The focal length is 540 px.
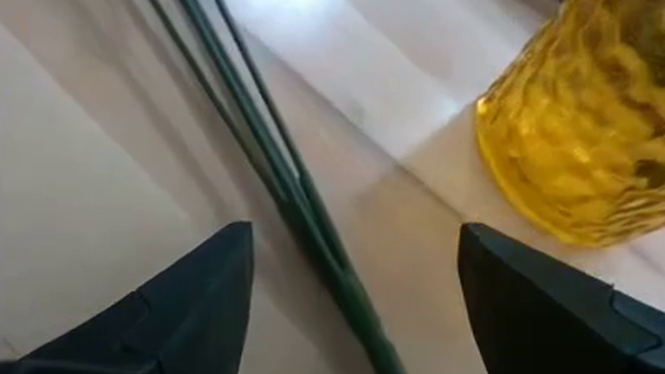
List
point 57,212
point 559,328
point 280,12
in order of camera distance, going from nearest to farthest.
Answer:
point 559,328 < point 57,212 < point 280,12

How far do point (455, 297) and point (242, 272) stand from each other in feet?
0.186

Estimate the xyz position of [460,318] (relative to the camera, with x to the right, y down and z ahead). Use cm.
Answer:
(2.9, 3.0, 12.5)

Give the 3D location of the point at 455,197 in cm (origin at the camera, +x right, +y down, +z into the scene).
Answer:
(3.2, 0.3, 14.2)

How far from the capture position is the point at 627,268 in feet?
0.514

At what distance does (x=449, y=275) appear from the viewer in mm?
129

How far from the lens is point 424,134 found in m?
0.149

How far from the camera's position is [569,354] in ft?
0.234

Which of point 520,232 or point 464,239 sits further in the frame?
point 520,232

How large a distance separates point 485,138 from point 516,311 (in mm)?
77

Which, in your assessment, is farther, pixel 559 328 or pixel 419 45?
pixel 419 45

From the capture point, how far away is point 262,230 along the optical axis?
114mm

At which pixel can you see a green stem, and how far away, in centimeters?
(225, 81), 12.9 centimeters

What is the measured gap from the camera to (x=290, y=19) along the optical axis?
14.9cm

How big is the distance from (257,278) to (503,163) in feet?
0.249

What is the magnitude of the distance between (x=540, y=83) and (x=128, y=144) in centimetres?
9.9

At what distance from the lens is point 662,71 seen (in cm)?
11.0

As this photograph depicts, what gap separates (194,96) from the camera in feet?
0.403
